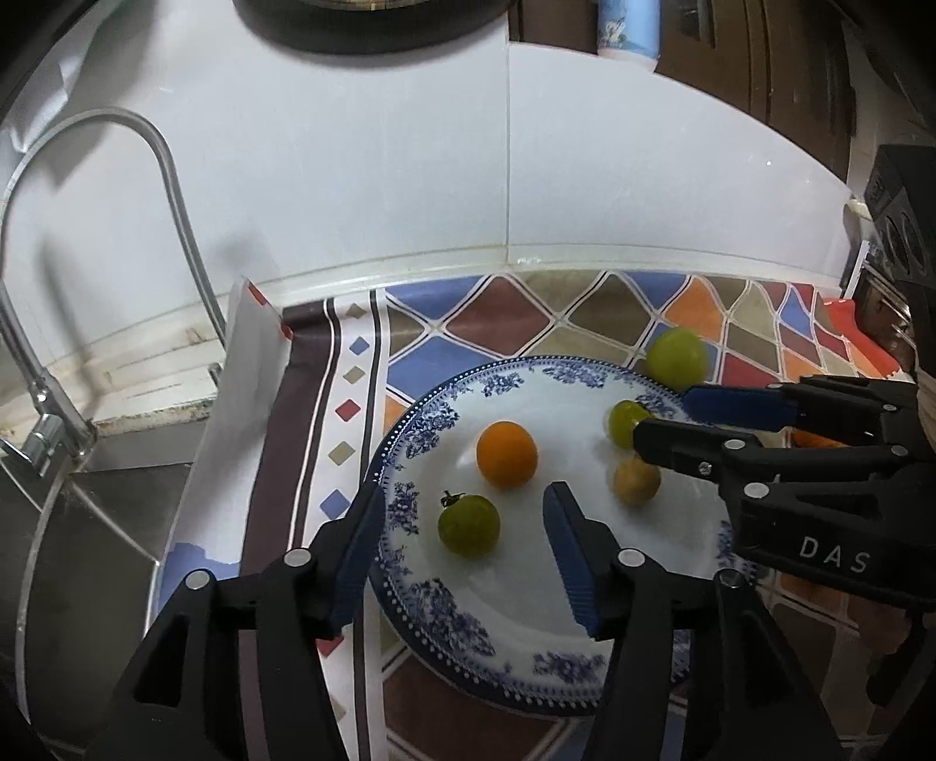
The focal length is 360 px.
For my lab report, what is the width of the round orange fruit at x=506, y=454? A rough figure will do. Around 0.03 m
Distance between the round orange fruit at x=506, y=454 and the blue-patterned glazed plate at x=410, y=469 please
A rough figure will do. Around 0.05 m
